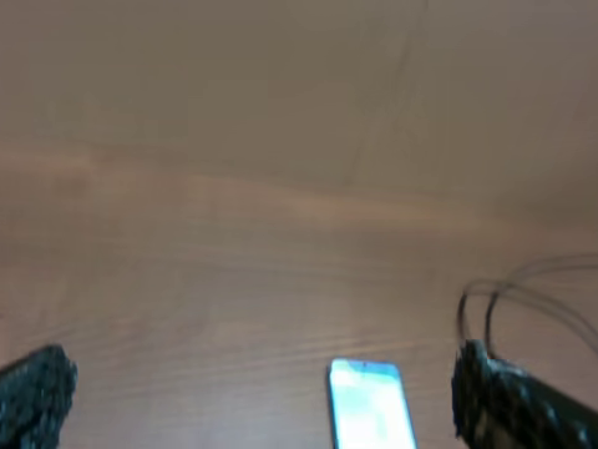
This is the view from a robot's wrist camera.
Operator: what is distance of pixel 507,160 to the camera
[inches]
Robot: 25.5 inches.
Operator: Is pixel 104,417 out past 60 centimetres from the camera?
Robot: No.
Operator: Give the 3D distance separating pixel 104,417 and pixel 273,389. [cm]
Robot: 15.1 centimetres.
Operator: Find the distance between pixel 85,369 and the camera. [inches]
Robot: 13.6 inches.
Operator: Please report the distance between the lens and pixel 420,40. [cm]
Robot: 50.1 centimetres.
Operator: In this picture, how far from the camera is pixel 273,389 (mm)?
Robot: 385 millimetres.
